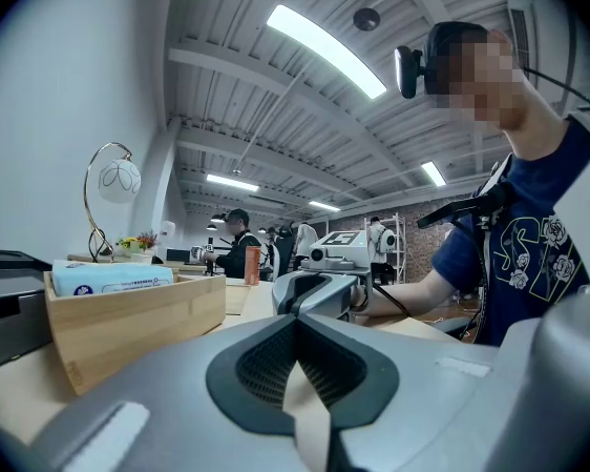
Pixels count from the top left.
Along the camera's viewing axis, point (153, 213) is 1.68 metres out.
Along the camera's viewing axis, point (288, 207) is 4.72 metres out.
Along the camera's viewing axis, point (193, 137) is 2.08 metres out.
